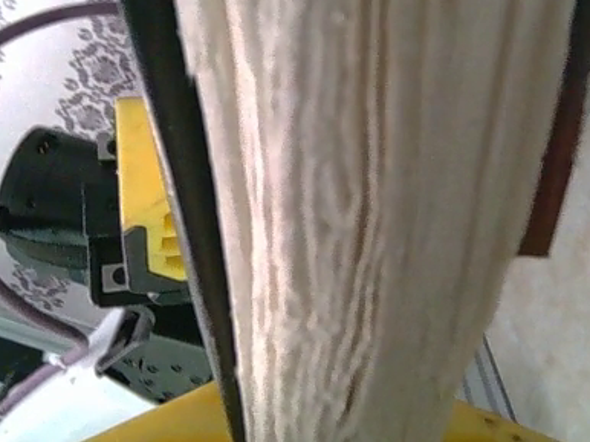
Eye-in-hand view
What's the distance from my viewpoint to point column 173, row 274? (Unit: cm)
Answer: Approx. 17 centimetres.
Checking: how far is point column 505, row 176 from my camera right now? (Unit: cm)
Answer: Approx. 5 centimetres.
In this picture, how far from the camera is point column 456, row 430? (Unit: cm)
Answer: Approx. 7 centimetres.
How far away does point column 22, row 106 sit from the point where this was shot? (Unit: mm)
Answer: Approx. 660 millimetres.
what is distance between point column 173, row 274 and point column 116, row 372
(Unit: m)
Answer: Approx. 0.18 metres.
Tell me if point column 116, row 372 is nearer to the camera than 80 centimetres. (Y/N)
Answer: Y.
